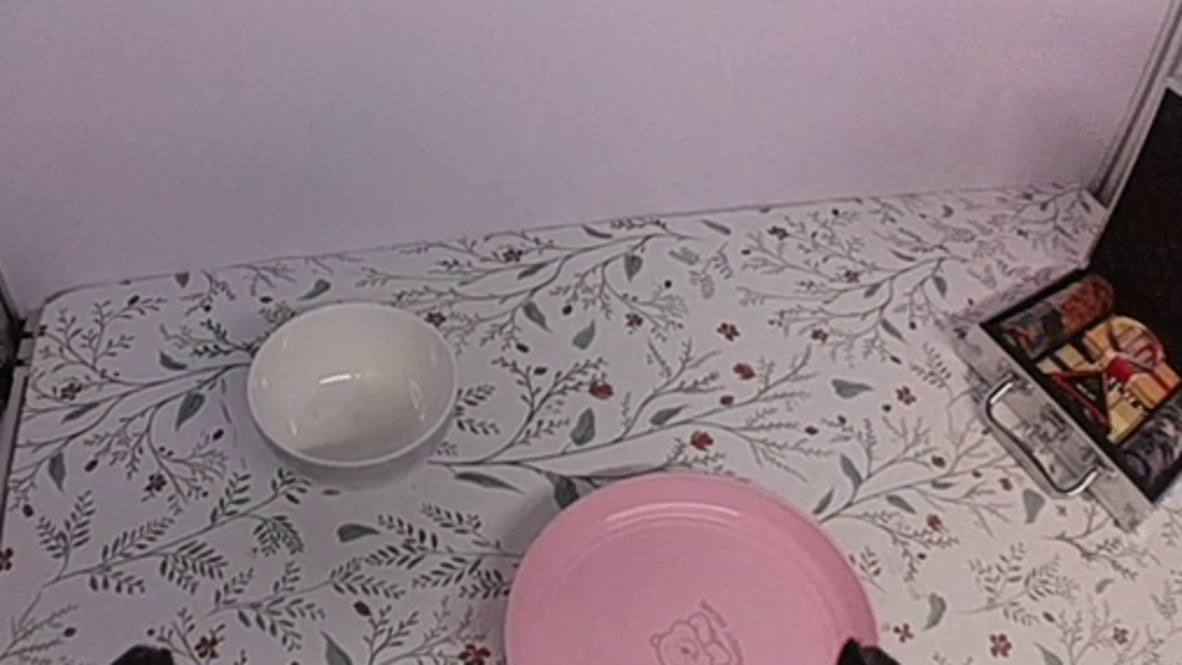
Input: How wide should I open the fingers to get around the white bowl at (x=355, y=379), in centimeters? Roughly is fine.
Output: 11
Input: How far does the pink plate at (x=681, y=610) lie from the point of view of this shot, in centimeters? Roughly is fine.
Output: 39
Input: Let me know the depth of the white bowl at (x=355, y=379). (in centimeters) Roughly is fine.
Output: 47
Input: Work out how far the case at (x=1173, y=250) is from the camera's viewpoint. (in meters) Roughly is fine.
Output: 0.51
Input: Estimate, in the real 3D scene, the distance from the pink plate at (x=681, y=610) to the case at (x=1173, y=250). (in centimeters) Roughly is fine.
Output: 53
